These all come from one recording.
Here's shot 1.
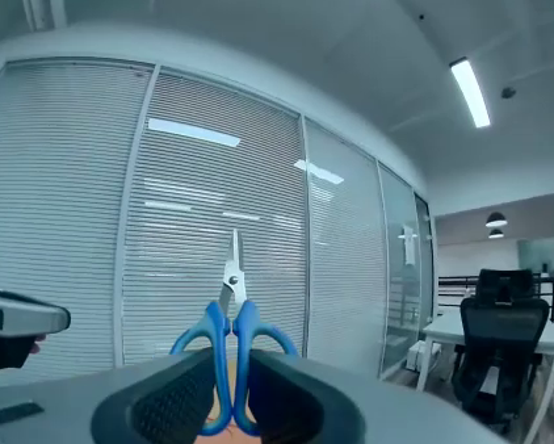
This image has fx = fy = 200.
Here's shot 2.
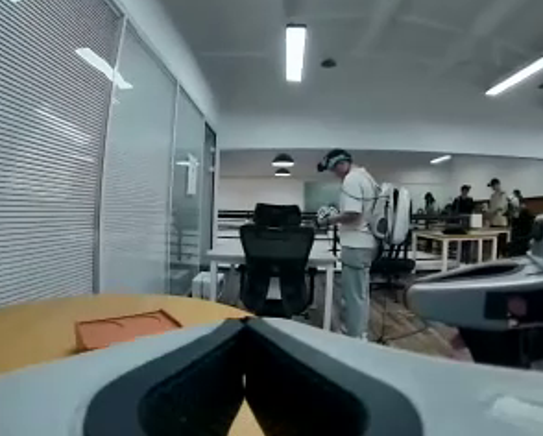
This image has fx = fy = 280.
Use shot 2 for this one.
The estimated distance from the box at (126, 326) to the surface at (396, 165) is 5.94 m.
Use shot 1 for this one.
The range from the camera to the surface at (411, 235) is 2.49 m.
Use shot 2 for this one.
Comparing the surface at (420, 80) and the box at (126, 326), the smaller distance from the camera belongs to the box at (126, 326).
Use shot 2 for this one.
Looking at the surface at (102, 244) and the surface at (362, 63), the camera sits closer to the surface at (102, 244).
